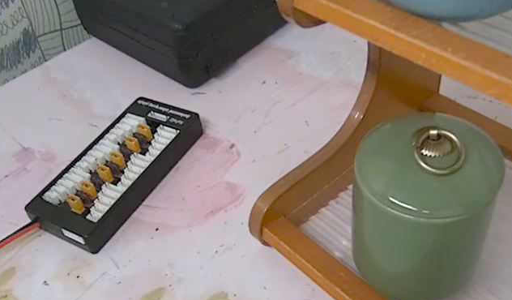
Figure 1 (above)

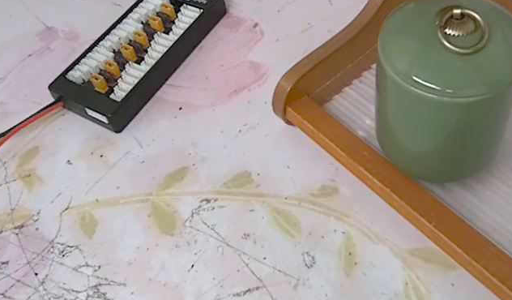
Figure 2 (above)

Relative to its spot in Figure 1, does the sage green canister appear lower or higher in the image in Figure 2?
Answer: Higher.
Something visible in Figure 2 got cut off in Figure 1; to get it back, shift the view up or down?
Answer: Down.
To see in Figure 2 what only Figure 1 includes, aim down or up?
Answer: Up.
